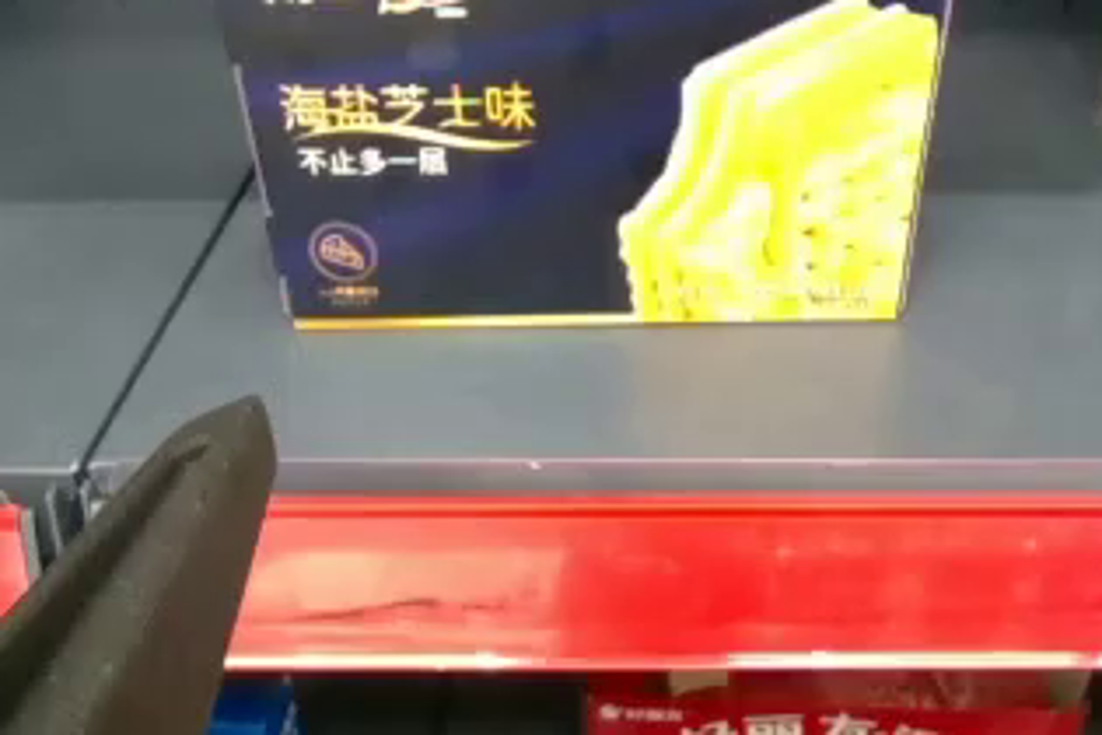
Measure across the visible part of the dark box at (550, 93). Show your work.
Actual size: about 15.6 cm
Opposite edges: (242, 98), (934, 87)
Apparent size = sqrt((934 - 242)^2 + (98 - 87)^2) = 692 px
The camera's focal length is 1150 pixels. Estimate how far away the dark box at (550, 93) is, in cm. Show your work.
Depth = focal length * actual size / apparent size = 1150 * 15.6 / 692 = 25.9 cm
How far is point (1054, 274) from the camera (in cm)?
30.8
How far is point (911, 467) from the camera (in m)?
0.249
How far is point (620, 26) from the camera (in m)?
0.248
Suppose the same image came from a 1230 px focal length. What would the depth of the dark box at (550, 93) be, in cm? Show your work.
Depth = focal length * actual size / apparent size = 1230 * 15.6 / 692 = 27.7 cm
